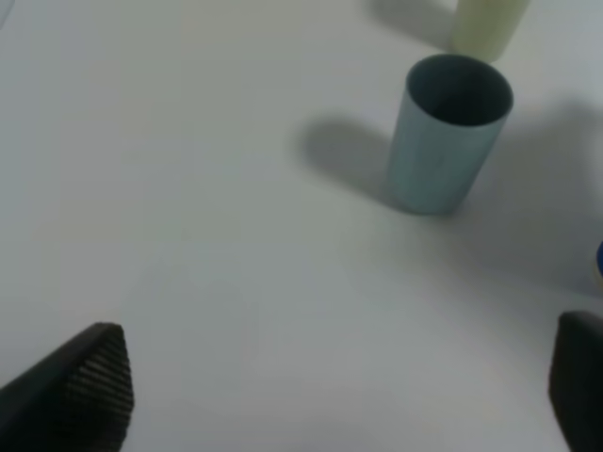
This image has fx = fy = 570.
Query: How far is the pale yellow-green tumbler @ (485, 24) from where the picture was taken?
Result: approximately 0.505 m
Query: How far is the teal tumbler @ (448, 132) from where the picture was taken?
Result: approximately 0.346 m
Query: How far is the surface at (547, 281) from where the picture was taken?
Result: approximately 0.385 m
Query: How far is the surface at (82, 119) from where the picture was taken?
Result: approximately 0.466 m
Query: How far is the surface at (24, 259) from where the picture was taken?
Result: approximately 0.375 m
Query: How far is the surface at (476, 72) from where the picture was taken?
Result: approximately 0.382 m
